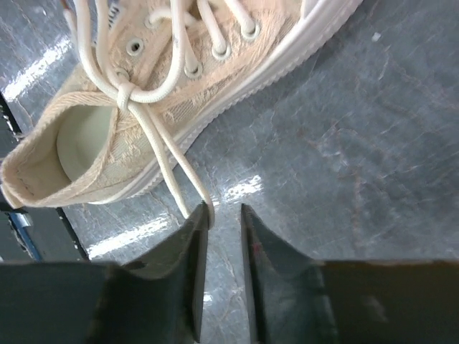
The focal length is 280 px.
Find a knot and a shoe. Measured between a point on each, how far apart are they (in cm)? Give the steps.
Knot: at (126, 87), depth ≈ 12.8 cm
Shoe: at (107, 139), depth ≈ 14.5 cm
Offset across the image ≈ 2.7 cm
Depth offset = 14.5 − 12.8 = 1.7 cm
Total distance = √(offset across the image² + depth offset²) = √(2.7² + 1.7²) = 3.2 cm
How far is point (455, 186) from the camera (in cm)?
16.2
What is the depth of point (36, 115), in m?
0.251
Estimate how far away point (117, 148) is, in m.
0.149
